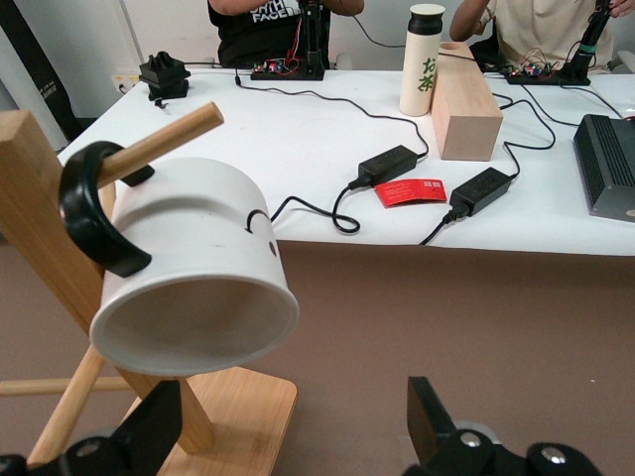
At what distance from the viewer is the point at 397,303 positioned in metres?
0.494

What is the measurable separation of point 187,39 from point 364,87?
130.3 cm

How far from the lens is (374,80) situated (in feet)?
3.329

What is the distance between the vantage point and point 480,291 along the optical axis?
50.5cm

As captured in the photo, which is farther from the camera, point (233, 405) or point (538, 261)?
point (538, 261)

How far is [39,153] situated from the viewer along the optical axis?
15.3 centimetres

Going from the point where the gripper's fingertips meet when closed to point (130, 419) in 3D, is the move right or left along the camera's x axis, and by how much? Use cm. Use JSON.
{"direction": "left", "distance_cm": 4.9}

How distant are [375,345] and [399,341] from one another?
29mm

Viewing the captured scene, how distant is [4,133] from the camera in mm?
141

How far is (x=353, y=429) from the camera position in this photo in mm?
383

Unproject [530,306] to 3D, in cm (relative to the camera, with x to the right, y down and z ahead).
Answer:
(26.7, 8.2, 48.6)

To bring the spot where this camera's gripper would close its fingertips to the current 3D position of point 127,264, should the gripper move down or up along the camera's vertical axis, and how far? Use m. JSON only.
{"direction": "up", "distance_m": 0.053}

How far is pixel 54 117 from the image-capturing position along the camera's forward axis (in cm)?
199.3

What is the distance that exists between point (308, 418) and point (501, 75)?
1020 mm

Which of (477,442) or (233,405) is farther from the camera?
(233,405)

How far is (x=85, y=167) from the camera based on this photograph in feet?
0.506

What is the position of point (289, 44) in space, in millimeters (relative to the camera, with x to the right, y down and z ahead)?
(-108, -676, 1304)

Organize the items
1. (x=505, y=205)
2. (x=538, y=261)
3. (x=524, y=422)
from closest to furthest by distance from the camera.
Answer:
(x=524, y=422)
(x=538, y=261)
(x=505, y=205)

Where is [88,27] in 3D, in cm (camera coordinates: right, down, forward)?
(-112.9, -104.8, 185.5)

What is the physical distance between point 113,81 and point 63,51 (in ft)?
0.848

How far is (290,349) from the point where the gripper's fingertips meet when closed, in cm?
29.3

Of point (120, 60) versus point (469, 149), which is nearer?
point (469, 149)

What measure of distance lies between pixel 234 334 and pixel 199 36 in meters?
2.003

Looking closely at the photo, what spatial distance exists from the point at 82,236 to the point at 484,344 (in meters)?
0.433

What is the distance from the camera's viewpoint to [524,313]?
47.9 centimetres

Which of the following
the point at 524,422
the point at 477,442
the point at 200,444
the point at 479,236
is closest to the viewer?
the point at 477,442

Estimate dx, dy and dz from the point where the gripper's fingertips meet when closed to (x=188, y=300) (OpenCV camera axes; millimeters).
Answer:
(-65, -29, 54)
